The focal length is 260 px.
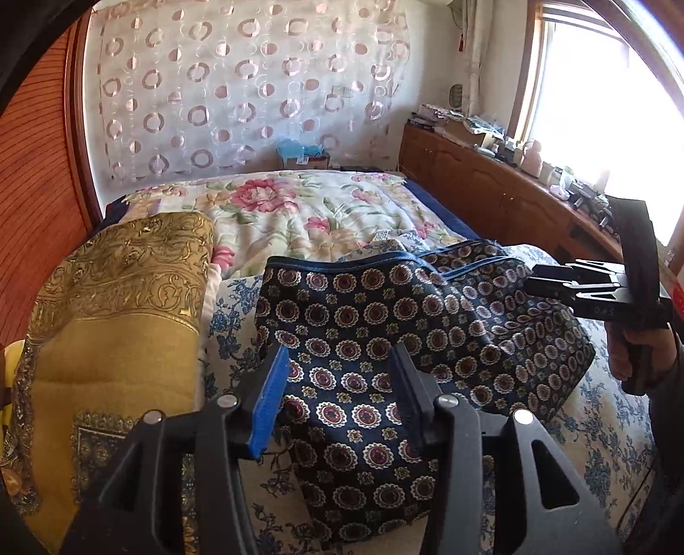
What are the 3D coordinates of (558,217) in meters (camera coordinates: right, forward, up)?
(1.054, 0.908, 0.322)

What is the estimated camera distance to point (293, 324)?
16.6 centimetres

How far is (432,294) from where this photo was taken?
0.170 meters

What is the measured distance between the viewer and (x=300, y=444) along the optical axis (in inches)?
4.49

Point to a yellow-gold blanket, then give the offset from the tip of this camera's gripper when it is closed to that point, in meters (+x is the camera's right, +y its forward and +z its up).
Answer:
(116, 320), offset (-0.128, -0.021, 0.013)

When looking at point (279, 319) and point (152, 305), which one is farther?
point (279, 319)

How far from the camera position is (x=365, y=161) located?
6.205 feet

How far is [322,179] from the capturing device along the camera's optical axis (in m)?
1.125

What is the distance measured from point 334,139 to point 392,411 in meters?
1.929

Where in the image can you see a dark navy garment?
(385, 342)

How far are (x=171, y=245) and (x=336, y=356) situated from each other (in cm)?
14.3

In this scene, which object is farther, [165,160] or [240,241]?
[165,160]

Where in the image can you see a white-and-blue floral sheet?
(599, 427)

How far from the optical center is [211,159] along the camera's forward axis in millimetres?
1485

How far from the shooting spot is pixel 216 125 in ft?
4.417

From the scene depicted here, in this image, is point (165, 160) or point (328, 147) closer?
point (165, 160)

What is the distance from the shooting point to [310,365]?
0.483ft

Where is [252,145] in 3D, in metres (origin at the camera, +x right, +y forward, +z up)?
(-0.592, 1.544, 0.939)

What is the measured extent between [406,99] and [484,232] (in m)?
1.204

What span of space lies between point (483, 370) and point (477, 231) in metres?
1.527
